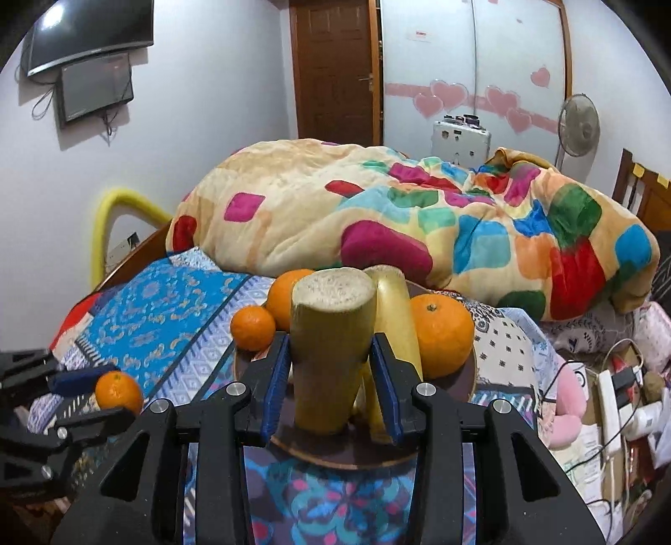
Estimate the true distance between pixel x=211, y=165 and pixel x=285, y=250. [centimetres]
approx. 149.5 cm
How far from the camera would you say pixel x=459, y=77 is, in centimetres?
approx. 123.6 cm
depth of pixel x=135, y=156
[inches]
approx. 37.4 in
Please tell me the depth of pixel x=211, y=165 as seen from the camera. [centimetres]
approx. 154.8 cm
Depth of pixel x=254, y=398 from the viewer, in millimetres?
approx. 73 mm
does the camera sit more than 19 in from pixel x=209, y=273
no
